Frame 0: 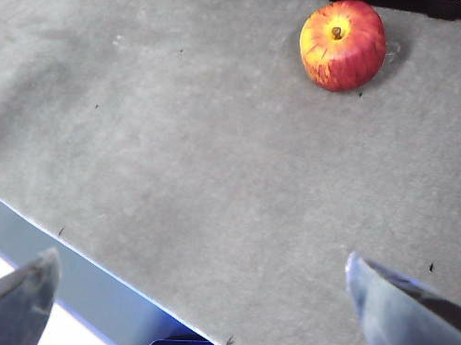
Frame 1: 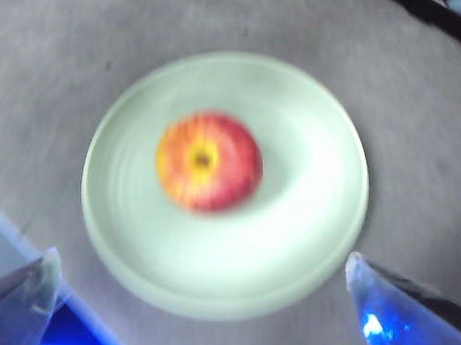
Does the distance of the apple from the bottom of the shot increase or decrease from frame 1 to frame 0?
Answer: Increase
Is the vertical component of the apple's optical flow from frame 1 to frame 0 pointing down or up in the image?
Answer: Up
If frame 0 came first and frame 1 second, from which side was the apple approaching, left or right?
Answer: Right
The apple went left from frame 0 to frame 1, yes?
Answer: Yes
